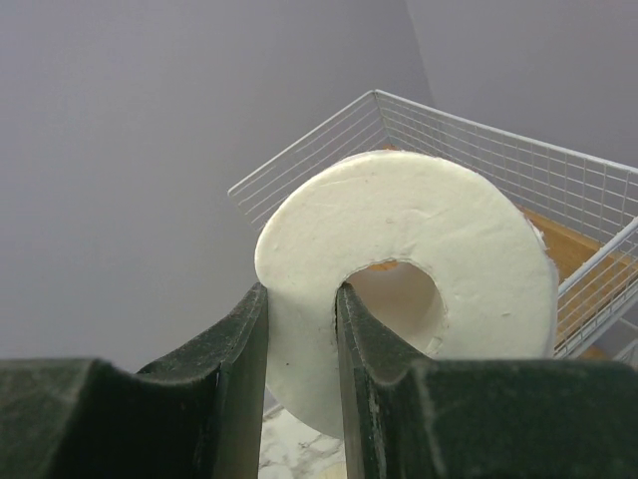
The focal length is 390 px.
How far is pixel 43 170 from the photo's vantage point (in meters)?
0.456

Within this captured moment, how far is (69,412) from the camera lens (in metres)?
0.032

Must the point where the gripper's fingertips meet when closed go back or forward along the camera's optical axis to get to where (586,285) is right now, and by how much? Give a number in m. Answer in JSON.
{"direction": "forward", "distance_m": 0.105}

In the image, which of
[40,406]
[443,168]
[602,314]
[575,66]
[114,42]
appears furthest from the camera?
[114,42]

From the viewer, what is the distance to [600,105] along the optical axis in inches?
13.37

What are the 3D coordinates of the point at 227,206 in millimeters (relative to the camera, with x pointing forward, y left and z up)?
(557, 133, 51)

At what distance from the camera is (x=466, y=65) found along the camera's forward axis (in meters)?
0.468

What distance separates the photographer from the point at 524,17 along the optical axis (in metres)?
0.360

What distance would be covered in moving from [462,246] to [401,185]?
28mm

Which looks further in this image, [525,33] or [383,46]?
[383,46]

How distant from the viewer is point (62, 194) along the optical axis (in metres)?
0.475

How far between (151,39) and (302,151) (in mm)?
209

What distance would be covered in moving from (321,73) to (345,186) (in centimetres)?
44.0

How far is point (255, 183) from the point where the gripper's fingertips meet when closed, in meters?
0.328

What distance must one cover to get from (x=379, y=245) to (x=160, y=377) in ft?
0.265

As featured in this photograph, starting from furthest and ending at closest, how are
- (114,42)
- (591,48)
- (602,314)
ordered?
1. (114,42)
2. (591,48)
3. (602,314)

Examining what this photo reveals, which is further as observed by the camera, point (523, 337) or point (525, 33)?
point (525, 33)

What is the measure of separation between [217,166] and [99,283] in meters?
0.234

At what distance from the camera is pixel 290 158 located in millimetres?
466

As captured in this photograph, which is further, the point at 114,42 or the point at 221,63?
the point at 221,63

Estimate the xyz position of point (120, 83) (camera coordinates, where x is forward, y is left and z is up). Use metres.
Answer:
(0.444, 0.231, 0.181)

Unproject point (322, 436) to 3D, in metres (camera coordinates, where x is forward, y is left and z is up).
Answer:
(0.695, -0.001, -0.348)

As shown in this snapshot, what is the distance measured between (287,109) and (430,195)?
43.9cm

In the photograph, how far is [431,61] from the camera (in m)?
0.531

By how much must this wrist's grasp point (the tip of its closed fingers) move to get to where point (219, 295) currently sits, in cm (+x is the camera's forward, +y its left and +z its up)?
(47.0, 15.5, -6.6)

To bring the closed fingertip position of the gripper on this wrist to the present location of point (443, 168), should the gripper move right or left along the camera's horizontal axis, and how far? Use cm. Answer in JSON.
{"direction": "right", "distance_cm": 4.3}

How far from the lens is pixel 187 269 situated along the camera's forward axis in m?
0.578
